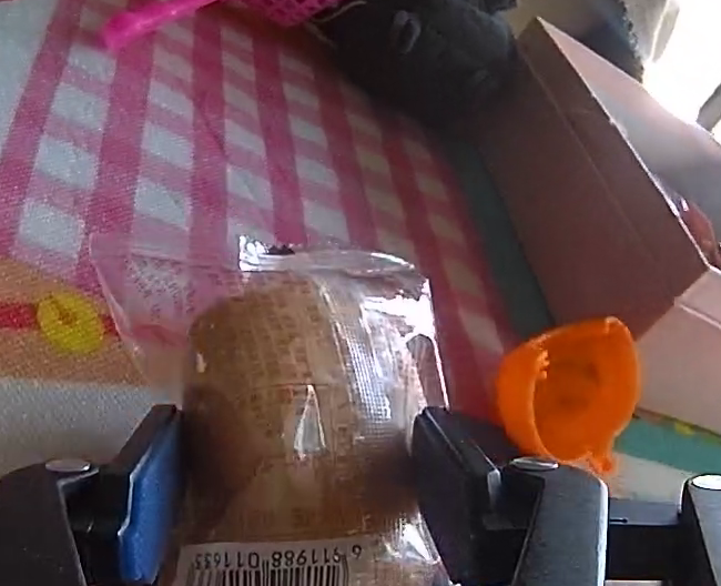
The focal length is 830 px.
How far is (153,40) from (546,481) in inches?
10.07

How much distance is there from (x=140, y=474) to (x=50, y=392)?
7.8 centimetres

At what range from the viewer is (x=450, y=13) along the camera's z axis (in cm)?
35.4

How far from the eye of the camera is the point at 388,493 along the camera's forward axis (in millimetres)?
124

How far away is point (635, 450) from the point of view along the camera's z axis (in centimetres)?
30.4

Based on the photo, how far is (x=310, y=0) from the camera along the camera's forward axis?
34.1 centimetres

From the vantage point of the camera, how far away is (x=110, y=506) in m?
0.094

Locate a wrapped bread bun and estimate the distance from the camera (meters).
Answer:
(305, 397), 0.126 meters

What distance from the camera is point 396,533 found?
0.121m

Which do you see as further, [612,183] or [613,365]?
[612,183]

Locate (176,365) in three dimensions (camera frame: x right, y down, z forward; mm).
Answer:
(-45, 18, 200)

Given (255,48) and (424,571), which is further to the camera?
(255,48)

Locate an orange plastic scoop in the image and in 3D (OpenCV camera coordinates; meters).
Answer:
[571,386], at (0.071, 0.032, 0.273)

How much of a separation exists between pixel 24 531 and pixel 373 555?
2.01 inches

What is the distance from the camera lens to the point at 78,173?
0.222 meters

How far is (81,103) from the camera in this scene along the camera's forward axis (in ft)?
0.795

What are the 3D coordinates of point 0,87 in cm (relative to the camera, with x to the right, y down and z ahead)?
(-10.6, -6.0, 22.4)

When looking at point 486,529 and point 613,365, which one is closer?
point 486,529

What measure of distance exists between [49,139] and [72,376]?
0.082 m
